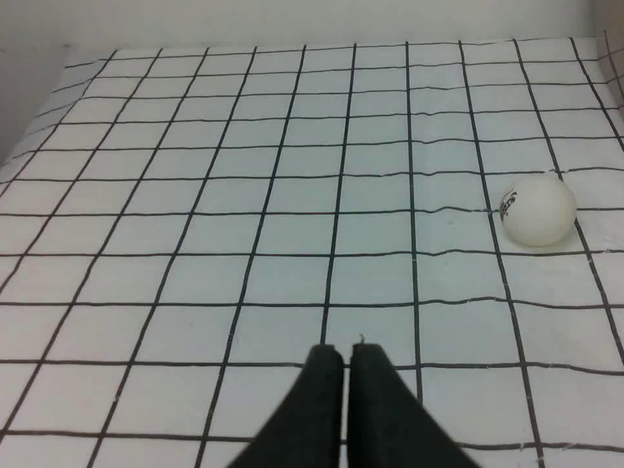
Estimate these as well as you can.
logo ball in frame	Y
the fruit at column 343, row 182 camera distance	not in the image
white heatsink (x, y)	can't see any white heatsink
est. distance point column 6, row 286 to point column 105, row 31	0.302 m
